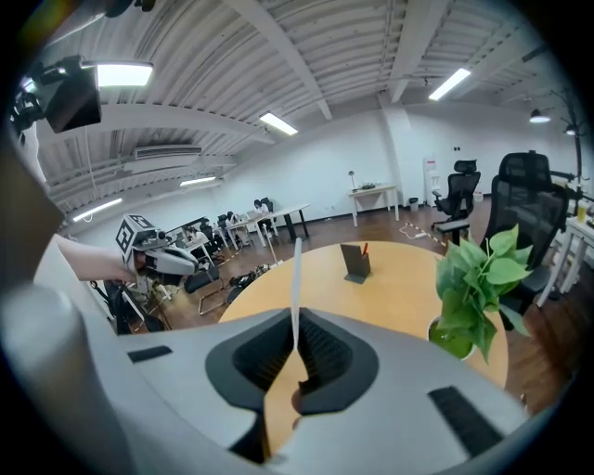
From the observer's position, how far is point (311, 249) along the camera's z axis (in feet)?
8.943

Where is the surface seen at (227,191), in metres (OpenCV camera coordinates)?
(-2.700, -1.741, 5.079)

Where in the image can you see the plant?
[478, 283]

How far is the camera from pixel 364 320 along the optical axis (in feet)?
1.156

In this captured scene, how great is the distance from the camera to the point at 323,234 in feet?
10.600

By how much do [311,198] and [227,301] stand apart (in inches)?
134.11

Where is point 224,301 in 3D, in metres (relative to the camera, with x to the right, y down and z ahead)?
(-1.071, 0.973, 1.837)

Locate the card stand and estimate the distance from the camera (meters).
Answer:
[355,263], 0.510 meters

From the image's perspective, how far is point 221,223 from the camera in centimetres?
431.2

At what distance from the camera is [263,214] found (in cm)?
388.8

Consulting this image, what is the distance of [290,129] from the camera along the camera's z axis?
248.0 cm

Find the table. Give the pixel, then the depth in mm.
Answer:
(389, 287), 429 mm

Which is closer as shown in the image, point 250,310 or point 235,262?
point 250,310

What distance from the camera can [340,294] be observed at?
0.484 m

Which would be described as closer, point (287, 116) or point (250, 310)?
point (250, 310)

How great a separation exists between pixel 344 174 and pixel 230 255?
392.3 cm

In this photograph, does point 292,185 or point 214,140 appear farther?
point 292,185

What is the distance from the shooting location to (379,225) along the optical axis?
2670 millimetres

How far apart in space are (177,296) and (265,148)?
4.579m

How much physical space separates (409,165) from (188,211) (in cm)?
714.5
